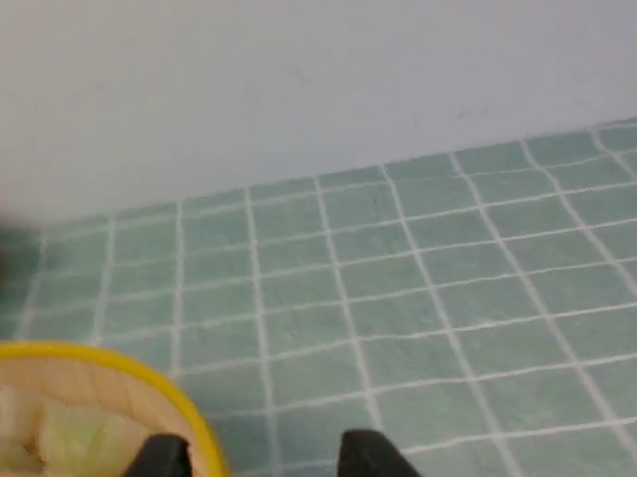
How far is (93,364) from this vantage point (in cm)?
34.2

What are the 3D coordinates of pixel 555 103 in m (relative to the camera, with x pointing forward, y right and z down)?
(0.594, 0.158, -0.090)

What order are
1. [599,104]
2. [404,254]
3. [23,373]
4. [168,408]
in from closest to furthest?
1. [168,408]
2. [23,373]
3. [404,254]
4. [599,104]

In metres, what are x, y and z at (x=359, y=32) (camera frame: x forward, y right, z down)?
(0.548, 0.026, -0.131)

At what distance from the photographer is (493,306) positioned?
44.2 centimetres

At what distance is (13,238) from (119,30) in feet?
0.55

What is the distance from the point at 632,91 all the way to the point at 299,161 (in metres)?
0.23

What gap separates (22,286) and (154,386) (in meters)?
0.24

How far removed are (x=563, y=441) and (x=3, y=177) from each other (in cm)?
39.7

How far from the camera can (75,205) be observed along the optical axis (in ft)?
1.90

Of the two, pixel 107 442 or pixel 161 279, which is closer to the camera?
pixel 107 442

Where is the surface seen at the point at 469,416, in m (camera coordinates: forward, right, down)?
(0.374, 0.066, 0.078)

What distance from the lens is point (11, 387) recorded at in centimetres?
35.3

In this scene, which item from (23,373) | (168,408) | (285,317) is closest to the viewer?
(168,408)

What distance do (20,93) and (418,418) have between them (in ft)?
1.09

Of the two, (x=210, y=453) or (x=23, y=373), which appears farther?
(x=23, y=373)

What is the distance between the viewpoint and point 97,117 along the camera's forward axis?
0.55 meters

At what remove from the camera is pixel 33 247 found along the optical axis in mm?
561

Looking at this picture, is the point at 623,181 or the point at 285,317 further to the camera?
the point at 623,181

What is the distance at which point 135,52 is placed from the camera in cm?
53.2

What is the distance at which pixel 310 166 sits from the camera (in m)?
0.59

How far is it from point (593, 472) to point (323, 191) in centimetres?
28.5

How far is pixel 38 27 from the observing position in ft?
1.69
